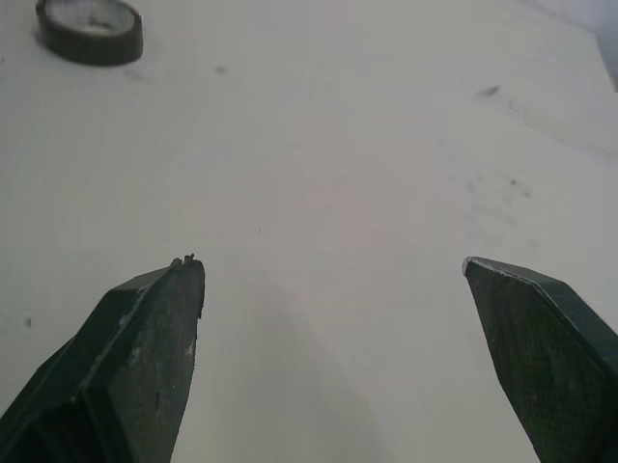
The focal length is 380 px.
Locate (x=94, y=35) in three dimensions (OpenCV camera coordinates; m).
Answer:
(-0.119, -0.107, 0.210)

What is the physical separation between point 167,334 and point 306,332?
7.3 centimetres

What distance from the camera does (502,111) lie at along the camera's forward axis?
0.318 metres

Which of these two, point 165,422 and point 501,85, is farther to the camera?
point 501,85

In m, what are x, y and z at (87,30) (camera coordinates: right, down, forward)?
(-0.125, -0.112, 0.214)

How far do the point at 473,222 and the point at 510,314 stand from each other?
0.145 metres

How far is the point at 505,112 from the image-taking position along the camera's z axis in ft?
1.044

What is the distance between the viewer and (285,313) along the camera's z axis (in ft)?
0.457

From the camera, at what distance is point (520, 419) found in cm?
7.5

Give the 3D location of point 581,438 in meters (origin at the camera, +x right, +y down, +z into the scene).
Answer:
(0.043, 0.033, 0.059)

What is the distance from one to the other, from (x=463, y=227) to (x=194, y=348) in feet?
0.542

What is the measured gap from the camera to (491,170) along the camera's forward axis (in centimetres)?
25.4

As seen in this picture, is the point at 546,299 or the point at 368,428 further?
the point at 368,428

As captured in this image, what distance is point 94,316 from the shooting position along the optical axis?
64mm

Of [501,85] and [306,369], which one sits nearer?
[306,369]

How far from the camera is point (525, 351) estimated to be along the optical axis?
73mm

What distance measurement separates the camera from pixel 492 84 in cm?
34.8

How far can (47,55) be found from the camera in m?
0.207

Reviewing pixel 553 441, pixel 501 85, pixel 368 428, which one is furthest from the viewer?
pixel 501 85

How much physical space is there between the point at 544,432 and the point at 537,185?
0.231 metres

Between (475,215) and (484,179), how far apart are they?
0.039 metres

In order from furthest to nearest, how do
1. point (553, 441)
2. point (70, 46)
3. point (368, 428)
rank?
point (70, 46), point (368, 428), point (553, 441)

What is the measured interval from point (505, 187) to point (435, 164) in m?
0.050
